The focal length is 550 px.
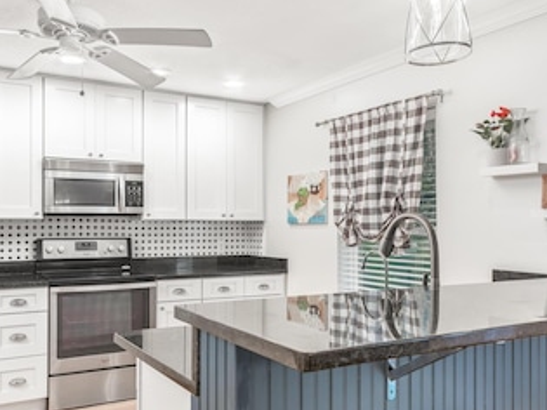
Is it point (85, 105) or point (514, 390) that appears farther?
point (85, 105)

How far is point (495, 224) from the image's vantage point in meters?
3.12

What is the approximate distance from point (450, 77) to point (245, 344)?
2741 mm

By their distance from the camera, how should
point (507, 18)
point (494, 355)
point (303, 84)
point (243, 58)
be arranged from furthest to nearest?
1. point (303, 84)
2. point (243, 58)
3. point (507, 18)
4. point (494, 355)

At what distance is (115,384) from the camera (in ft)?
13.0

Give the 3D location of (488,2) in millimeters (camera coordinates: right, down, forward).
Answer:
(1096, -1039, 2896)

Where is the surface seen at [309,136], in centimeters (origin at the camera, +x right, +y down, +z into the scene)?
(29, -57, 462)

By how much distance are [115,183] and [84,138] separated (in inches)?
16.7

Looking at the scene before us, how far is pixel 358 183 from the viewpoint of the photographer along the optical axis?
399cm

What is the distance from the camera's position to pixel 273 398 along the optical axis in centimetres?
130

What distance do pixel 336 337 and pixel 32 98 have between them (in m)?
3.64

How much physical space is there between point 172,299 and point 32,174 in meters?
1.43

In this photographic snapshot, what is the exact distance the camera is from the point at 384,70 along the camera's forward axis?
12.6 feet

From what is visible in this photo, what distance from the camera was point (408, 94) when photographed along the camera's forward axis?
12.1 ft

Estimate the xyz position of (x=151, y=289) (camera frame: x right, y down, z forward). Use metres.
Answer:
(-0.93, 0.64, 4.16)

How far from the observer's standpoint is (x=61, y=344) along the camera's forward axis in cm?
378

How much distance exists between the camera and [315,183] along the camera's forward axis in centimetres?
454

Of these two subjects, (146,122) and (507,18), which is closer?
(507,18)

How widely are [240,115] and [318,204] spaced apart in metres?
1.17

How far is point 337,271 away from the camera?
14.1 ft

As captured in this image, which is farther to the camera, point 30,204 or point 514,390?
point 30,204

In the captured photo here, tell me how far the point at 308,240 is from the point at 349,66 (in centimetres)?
146

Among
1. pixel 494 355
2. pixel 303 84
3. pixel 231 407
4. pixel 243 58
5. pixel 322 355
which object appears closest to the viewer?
pixel 322 355
